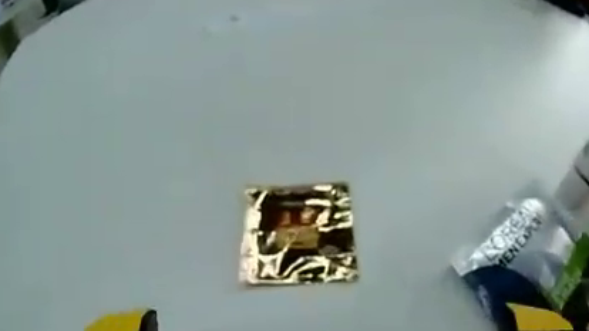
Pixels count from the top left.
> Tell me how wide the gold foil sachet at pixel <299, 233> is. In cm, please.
around 6.3 cm
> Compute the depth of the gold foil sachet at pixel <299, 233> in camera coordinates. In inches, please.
around 6.6 in
